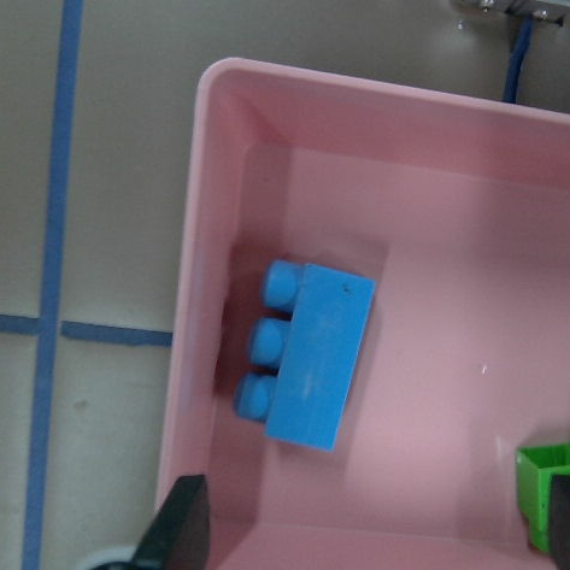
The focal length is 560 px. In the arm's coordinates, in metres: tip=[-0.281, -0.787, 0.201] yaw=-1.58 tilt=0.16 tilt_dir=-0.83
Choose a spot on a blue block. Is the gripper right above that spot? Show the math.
Blue block: at (313, 347)
Where the gripper would land: (334, 389)
Error right in the picture ≈ -0.011 m
Error up in the picture ≈ 0.023 m
Picture right, in the arm's axes = (cos(yaw), sin(yaw)) = (cos(-1.58), sin(-1.58)) = (-0.009, -1.000)
Picture up, in the arm's axes = (-sin(yaw), cos(yaw)) = (1.000, -0.009)
Move = error right × picture right + error up × picture up = -0.011 × (-0.009, -1.000) + 0.023 × (1.000, -0.009) = (0.023, 0.011) m
Target = tip + move = (-0.281, -0.787) + (0.023, 0.011) = (-0.258, -0.776) m
Length of the move = √(0.023² + 0.011²) = 0.025 m
Lined up (within 0.02 m)? 0.025 ≥ 0.02, so no
